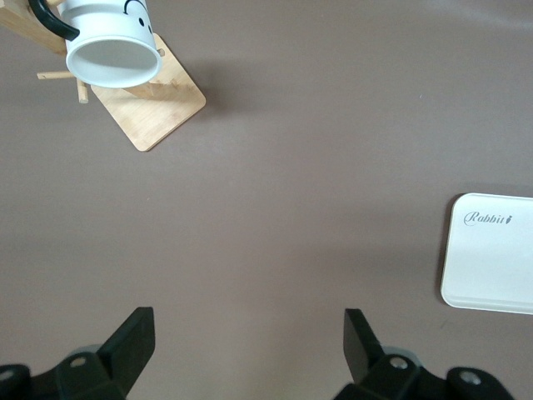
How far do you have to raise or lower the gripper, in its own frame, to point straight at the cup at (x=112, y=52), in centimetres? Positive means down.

-20.1

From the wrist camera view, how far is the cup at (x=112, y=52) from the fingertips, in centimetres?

30.9

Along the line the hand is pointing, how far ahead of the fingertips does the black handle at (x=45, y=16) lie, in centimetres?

13.6

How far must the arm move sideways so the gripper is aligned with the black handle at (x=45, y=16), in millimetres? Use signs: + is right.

-186

